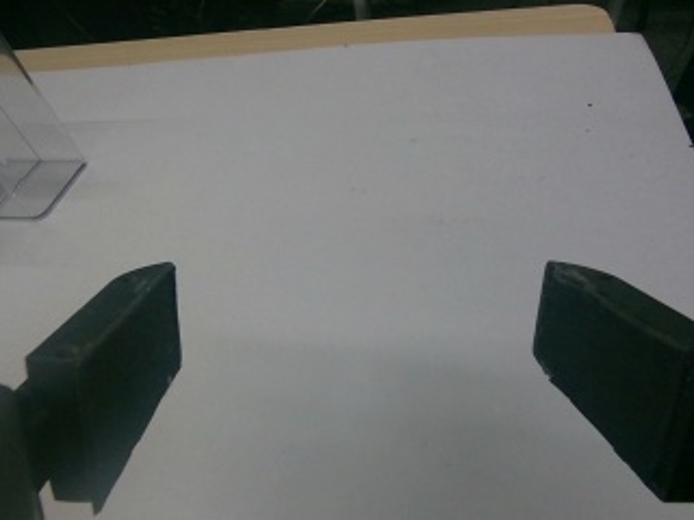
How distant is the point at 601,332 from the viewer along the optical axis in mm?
83

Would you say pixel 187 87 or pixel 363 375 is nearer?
pixel 363 375

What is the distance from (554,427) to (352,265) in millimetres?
105

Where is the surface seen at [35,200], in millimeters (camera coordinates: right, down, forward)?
(-202, -39, 290)

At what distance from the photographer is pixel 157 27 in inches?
61.52

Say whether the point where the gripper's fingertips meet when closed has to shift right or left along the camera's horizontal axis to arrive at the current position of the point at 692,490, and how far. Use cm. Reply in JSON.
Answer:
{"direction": "right", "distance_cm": 5.0}

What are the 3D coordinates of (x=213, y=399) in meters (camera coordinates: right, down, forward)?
(-0.054, 0.056, 0.186)

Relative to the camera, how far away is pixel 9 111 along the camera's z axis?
0.257 meters

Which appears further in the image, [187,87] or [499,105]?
[187,87]

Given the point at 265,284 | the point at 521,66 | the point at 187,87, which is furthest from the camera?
the point at 187,87

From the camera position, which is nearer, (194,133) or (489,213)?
(489,213)

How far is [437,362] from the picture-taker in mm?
186

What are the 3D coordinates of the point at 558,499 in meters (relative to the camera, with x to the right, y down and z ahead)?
(0.066, 0.075, 0.151)

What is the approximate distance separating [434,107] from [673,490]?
0.847 feet

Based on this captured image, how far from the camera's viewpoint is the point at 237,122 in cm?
31.9

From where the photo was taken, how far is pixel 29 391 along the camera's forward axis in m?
0.059

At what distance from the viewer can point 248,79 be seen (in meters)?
0.356

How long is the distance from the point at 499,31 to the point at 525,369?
311 mm

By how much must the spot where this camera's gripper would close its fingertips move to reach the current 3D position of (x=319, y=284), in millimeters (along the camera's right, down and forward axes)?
(-14, 5, 105)

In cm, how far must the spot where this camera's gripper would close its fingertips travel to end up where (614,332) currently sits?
5.4

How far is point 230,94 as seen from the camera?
346mm

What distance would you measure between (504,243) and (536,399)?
75 mm

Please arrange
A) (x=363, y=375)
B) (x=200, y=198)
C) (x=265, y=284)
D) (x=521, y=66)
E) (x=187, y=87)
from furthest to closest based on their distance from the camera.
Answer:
1. (x=187, y=87)
2. (x=521, y=66)
3. (x=200, y=198)
4. (x=265, y=284)
5. (x=363, y=375)

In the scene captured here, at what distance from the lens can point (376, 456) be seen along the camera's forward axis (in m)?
0.166

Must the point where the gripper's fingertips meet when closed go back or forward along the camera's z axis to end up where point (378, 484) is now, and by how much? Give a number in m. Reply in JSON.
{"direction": "forward", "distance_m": 0.047}

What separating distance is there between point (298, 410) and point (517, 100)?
0.223m

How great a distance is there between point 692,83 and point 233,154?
1156mm
